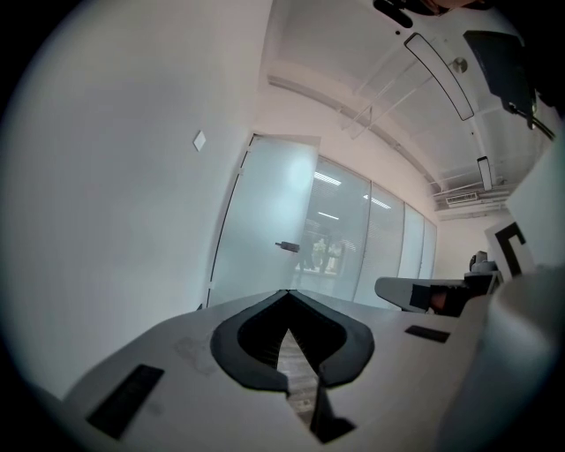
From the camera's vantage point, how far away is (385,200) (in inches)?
79.32

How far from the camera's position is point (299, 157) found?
4.479ft

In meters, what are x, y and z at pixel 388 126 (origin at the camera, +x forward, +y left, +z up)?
(1.677, -1.844, 1.762)

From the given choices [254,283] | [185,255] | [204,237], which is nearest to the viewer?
[185,255]

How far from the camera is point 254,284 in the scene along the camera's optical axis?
1289 millimetres

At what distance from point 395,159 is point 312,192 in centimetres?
231.4

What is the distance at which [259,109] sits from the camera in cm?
149.8

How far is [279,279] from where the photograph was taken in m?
1.250

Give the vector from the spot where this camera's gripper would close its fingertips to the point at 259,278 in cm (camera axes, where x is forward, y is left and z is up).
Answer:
(117.5, 25.8, -48.0)

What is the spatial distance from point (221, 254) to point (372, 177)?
2553 millimetres

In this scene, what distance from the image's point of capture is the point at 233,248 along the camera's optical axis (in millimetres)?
1359

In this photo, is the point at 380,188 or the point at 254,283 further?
the point at 380,188

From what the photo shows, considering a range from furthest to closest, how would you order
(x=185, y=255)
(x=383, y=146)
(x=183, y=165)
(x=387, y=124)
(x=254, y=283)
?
(x=383, y=146)
(x=387, y=124)
(x=254, y=283)
(x=185, y=255)
(x=183, y=165)

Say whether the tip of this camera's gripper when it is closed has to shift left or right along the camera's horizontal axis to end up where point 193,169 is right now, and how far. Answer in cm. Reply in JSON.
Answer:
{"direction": "left", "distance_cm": 51.5}

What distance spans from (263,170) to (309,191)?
57.5 cm

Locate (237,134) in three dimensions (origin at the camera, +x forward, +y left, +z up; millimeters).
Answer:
(1089, 454, 870)

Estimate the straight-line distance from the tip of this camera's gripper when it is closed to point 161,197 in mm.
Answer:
656

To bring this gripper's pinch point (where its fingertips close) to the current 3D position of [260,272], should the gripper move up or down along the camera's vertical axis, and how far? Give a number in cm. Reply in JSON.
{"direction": "down", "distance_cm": 41.4}

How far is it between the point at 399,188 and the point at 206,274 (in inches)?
138.31

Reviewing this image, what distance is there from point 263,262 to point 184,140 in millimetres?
1148

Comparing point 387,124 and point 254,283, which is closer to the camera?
point 254,283

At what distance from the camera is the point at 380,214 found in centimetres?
195.9

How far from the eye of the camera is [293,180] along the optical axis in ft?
4.390

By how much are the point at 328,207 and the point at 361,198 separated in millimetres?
646

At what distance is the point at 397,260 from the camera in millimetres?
2029

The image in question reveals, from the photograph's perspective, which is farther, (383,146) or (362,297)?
(383,146)

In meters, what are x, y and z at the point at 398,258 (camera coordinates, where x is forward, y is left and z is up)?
(2.039, -2.147, -0.613)
